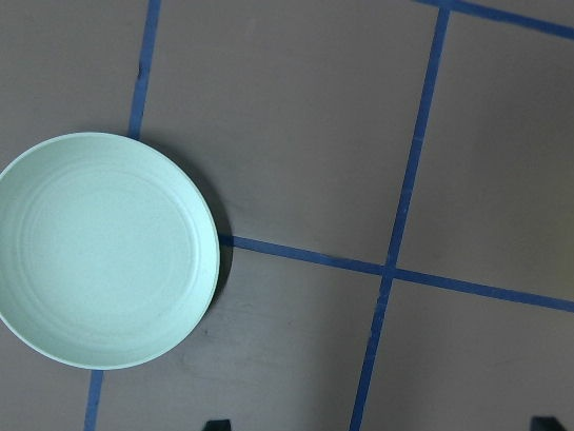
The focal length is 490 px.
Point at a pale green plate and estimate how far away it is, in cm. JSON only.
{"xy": [111, 252], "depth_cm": 43.1}
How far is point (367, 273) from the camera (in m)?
0.448
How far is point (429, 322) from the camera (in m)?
0.456
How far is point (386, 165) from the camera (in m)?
0.437
